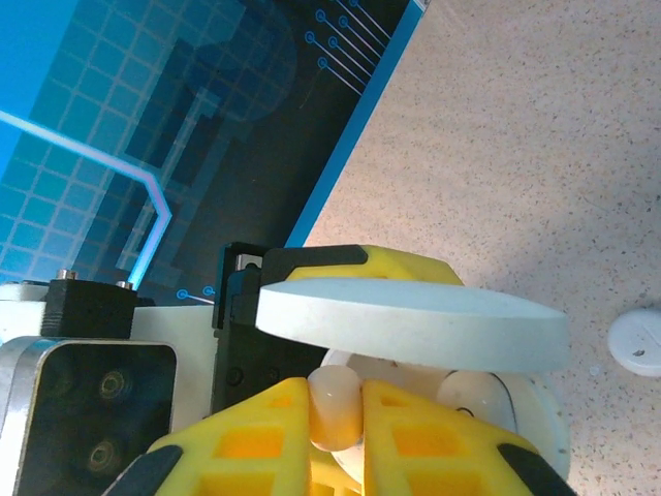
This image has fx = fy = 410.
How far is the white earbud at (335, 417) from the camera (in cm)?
8.8
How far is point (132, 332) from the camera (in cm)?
13.6
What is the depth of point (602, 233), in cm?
35.6
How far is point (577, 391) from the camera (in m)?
0.33
